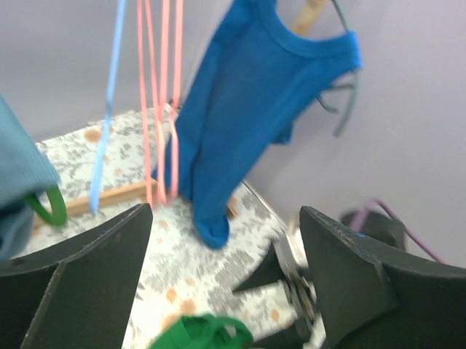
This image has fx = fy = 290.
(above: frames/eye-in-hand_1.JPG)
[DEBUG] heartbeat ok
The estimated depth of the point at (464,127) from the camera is 457 mm.
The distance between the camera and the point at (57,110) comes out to 602 mm.
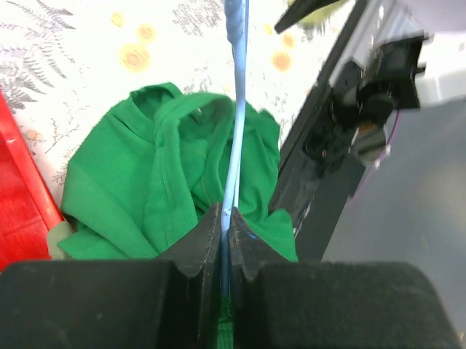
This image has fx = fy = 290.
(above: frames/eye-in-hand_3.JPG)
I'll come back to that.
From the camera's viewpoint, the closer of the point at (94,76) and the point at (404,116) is the point at (94,76).
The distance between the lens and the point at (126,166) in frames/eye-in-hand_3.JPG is 320 mm.
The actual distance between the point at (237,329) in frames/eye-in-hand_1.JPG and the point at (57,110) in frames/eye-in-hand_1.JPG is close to 569 mm.
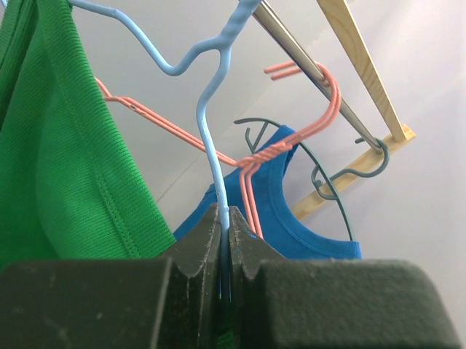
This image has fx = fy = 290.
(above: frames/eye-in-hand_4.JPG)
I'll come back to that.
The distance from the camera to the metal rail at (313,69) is 206 mm.
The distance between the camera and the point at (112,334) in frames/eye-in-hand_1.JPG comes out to 101 mm.
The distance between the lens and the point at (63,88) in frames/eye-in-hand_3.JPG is 333 mm.
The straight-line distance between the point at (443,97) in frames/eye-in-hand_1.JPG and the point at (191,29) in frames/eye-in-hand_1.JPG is 570 mm.
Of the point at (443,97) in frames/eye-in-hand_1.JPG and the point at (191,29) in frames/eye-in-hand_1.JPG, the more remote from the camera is the point at (191,29) in frames/eye-in-hand_1.JPG.
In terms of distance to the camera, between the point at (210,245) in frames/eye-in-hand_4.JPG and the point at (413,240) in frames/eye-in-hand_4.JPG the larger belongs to the point at (413,240) in frames/eye-in-hand_4.JPG.
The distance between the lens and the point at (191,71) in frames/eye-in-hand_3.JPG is 390 mm.
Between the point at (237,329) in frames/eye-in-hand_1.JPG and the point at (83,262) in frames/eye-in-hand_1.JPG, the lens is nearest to the point at (83,262) in frames/eye-in-hand_1.JPG.
